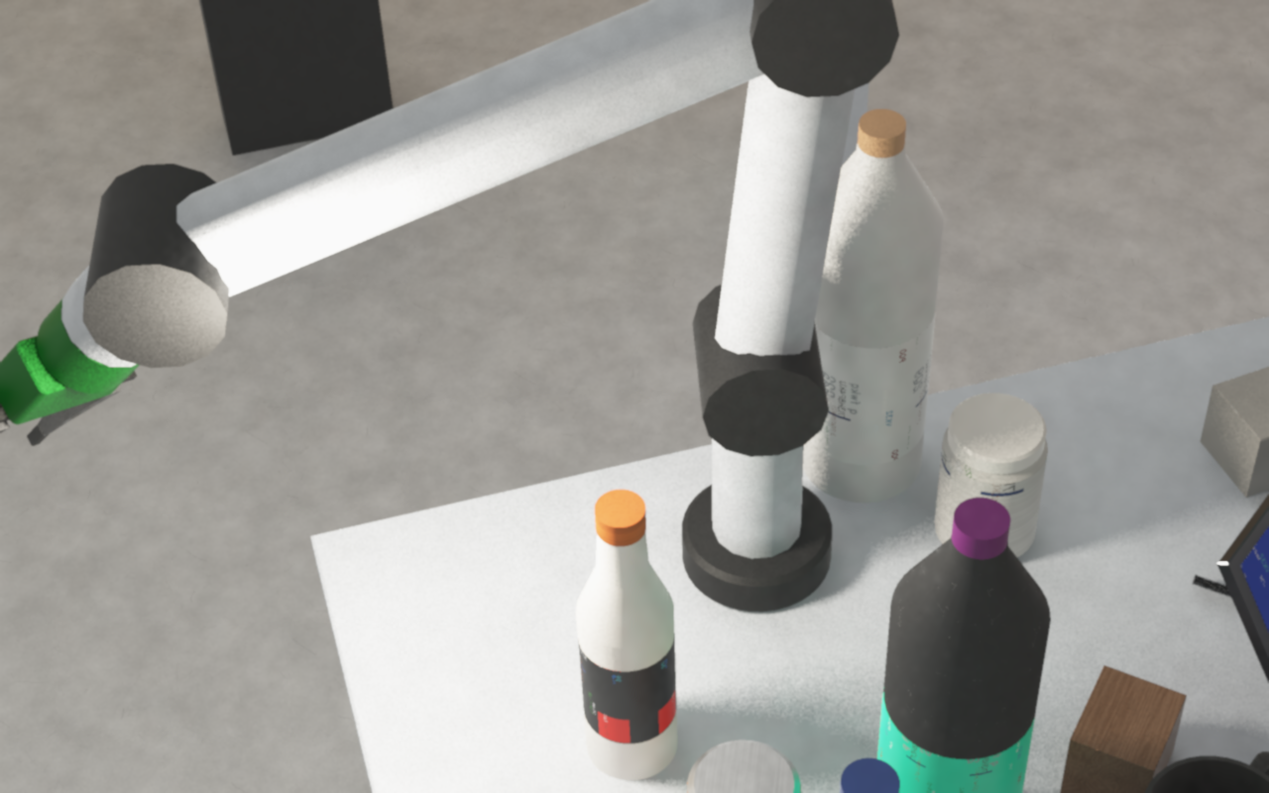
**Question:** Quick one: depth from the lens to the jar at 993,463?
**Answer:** roughly 1.48 meters

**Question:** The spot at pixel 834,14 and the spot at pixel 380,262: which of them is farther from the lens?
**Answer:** the spot at pixel 380,262

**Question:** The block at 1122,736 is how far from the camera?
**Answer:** roughly 1.38 meters

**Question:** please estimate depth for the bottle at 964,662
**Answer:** roughly 1.20 meters

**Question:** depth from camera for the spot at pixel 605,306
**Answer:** roughly 2.98 meters

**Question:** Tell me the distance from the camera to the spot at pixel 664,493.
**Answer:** roughly 1.61 meters

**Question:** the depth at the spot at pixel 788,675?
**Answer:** roughly 1.49 meters

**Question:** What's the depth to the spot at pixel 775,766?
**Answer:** roughly 1.30 meters

